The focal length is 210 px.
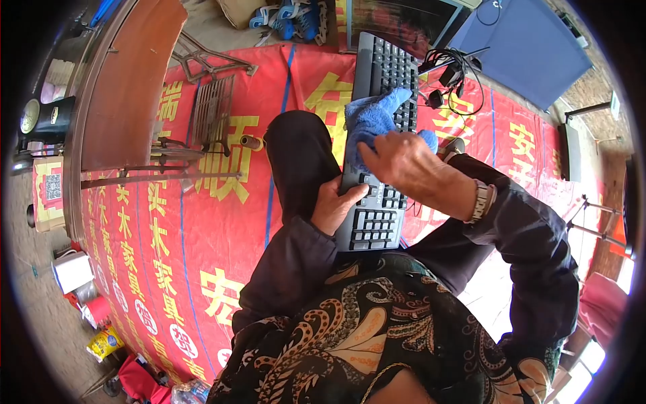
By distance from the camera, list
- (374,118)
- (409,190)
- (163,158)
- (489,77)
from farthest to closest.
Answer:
(489,77) → (163,158) → (374,118) → (409,190)

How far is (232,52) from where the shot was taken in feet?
2.584

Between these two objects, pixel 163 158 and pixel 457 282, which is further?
pixel 163 158

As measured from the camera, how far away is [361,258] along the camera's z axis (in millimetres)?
378

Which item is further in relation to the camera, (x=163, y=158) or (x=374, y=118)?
(x=163, y=158)

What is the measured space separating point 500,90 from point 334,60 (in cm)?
94.5

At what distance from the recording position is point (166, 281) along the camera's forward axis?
1.046 m

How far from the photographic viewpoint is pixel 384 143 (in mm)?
244

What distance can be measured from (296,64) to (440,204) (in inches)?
35.09

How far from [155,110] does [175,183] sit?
29.86 inches

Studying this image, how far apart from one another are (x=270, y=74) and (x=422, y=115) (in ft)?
2.343

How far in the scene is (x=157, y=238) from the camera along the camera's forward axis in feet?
3.233

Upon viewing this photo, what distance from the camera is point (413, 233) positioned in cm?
82.9

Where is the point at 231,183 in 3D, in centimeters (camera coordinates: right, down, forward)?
(-43.9, -10.2, 87.9)

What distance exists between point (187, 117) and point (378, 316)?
1.200 m

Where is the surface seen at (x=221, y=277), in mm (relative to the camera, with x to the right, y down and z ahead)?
(-562, 389, 956)

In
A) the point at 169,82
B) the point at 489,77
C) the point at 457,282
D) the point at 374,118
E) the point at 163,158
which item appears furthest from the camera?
the point at 169,82

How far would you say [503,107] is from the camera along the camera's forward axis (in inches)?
28.26

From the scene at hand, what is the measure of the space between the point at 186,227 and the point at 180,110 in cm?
66.0

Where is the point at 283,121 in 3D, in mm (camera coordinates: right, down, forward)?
(-77, -149, 341)

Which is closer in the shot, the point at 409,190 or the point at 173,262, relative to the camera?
the point at 409,190

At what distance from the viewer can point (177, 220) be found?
36.71 inches

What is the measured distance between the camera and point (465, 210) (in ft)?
0.652
